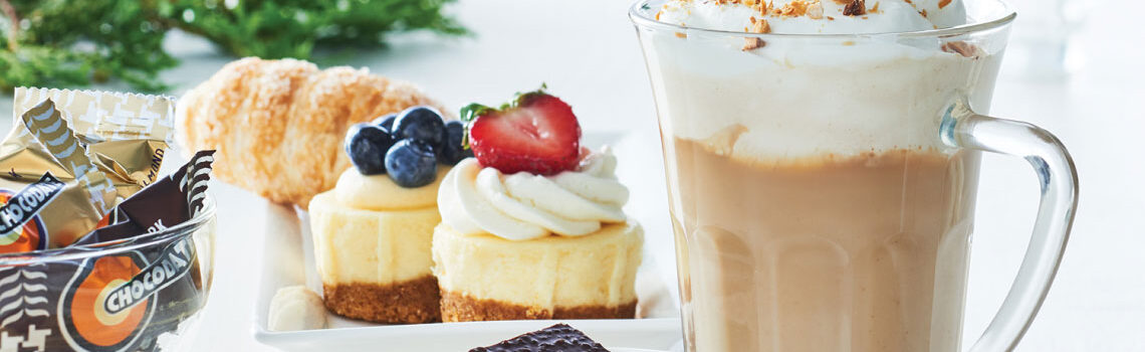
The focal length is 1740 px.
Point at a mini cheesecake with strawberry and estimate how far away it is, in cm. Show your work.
Location: (532, 221)
Endpoints: (505, 105), (557, 318)
Span in pixels = sqrt((557 - 505)**2 + (318 - 105)**2) = 219 px
Actual span ~ 5.9 cm
Distance from the camera = focal length * actual span / span in pixels = 1740 * 5.9 / 219 = 46.9 cm
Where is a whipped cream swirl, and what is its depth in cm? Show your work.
Location: (531, 201)
Endpoints: (438, 203), (628, 196)
Span in pixels = sqrt((628 - 438)**2 + (203 - 196)**2) = 190 px
Actual span ~ 5.1 cm
Distance from the camera = focal length * actual span / span in pixels = 1740 * 5.1 / 190 = 46.7 cm
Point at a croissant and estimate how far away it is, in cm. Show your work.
Location: (284, 122)
Endpoints: (177, 138), (433, 101)
Span in pixels = sqrt((433 - 177)**2 + (138 - 101)**2) = 259 px
Actual span ~ 8.1 cm
Distance from the camera = focal length * actual span / span in pixels = 1740 * 8.1 / 259 = 54.4 cm
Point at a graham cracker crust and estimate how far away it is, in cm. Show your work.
Location: (514, 311)
Endpoints: (441, 309), (636, 313)
Span in pixels = sqrt((636 - 441)**2 + (313 - 309)**2) = 195 px
Actual span ~ 5.3 cm
Distance from the camera = focal length * actual span / span in pixels = 1740 * 5.3 / 195 = 47.3 cm
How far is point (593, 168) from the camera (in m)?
0.475
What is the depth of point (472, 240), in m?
0.459
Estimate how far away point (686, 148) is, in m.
0.358
